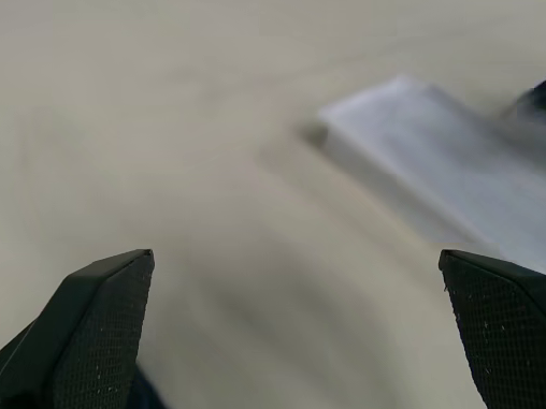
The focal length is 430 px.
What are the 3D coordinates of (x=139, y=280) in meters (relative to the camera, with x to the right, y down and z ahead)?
(-0.029, 0.017, 0.091)

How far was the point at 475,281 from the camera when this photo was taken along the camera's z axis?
86 mm

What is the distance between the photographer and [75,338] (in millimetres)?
60

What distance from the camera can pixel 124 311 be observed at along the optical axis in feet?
0.26

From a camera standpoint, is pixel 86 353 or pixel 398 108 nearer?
pixel 86 353

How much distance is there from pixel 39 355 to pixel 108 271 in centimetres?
2.2

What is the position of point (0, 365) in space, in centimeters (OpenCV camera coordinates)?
(-3.8, 2.3, 5.7)

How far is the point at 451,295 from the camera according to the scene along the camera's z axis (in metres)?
0.10

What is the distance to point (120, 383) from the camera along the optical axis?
7.6cm

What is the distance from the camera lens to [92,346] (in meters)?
0.07

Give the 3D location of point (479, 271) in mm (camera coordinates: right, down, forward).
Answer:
(41, 13, 85)

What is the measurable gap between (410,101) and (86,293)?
279mm

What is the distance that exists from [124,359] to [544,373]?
72mm

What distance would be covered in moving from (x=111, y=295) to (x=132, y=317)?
14 mm

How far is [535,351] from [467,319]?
0.02m

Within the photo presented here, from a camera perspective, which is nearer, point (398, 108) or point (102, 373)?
point (102, 373)

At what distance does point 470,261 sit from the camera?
0.09m

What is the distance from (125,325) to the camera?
0.262 ft

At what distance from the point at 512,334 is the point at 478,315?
1.2 centimetres

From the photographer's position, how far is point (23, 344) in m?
0.06
